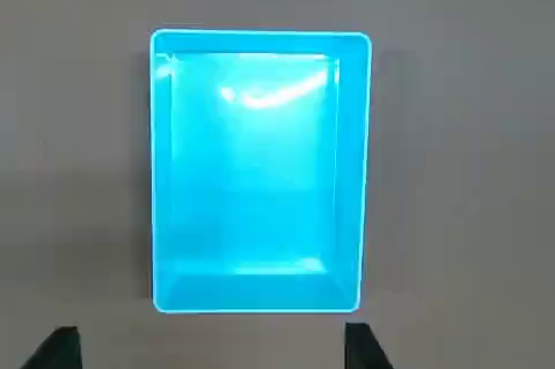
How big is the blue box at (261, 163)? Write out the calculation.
Real span ≈ 32.2 cm
Edge pixels: (261, 31), (261, 312)
Apparent span = 312 - 31 = 281 px
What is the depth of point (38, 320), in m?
0.61
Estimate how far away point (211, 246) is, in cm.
60.9
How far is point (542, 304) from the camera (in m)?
0.63
